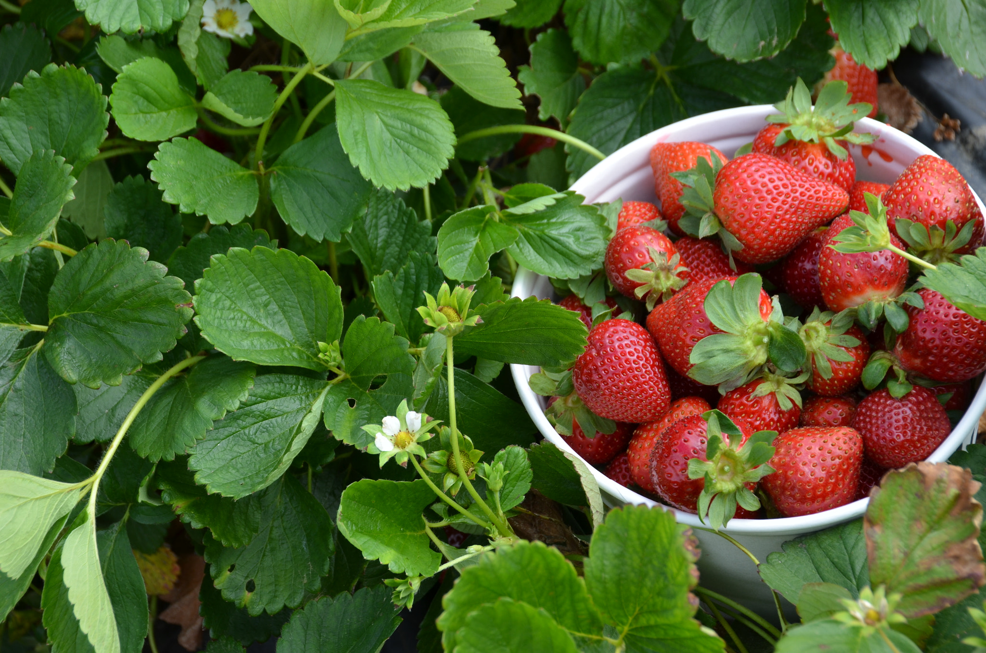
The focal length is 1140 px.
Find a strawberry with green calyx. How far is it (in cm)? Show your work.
Location: (758, 206)
Edge pixels: (681, 202), (845, 208)
Span in the image = √((845 - 681)² + (208 - 202)²) = 164 px
True span ≈ 5.2 cm
Distance = focal length × true span / span in the image = 1140 × 5.2 / 164 = 36.1 cm
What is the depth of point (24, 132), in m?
0.369
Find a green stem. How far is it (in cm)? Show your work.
Location: (455, 444)
Edge pixels: (445, 339), (502, 535)
Span in the image = √((502 - 445)² + (535 - 339)²) = 204 px
True span ≈ 5.9 cm
Distance = focal length × true span / span in the image = 1140 × 5.9 / 204 = 33.0 cm
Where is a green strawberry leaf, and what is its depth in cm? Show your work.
Location: (267, 308)
Edge pixels: (196, 288), (340, 328)
Span in the image = √((340 - 196)² + (328 - 288)²) = 149 px
True span ≈ 4.6 cm
Distance = focal length × true span / span in the image = 1140 × 4.6 / 149 = 35.2 cm
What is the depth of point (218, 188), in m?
0.386
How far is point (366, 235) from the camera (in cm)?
40.3
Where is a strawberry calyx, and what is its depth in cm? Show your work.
Location: (743, 336)
Edge pixels: (721, 391), (762, 279)
Span in the image = √((762 - 721)² + (391 - 279)²) = 119 px
True span ≈ 3.5 cm
Distance = focal length × true span / span in the image = 1140 × 3.5 / 119 = 33.5 cm
